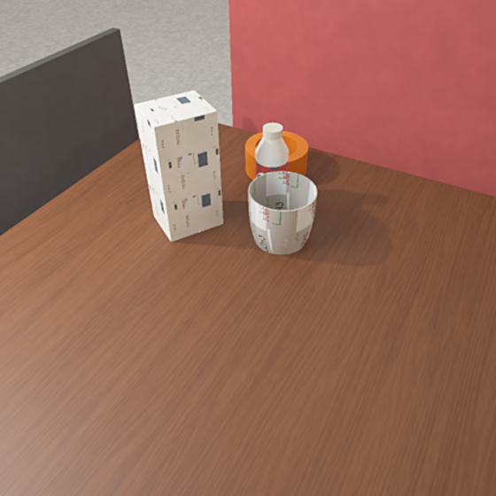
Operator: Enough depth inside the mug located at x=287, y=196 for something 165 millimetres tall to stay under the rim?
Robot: nope
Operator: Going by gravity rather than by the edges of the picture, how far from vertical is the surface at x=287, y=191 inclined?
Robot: 3 deg
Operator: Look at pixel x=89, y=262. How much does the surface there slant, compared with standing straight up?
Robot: 90 deg
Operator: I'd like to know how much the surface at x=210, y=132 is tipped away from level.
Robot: 90 deg
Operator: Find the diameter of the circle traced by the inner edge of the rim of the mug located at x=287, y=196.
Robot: 95 millimetres
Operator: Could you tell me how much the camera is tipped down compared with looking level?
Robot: 42 deg
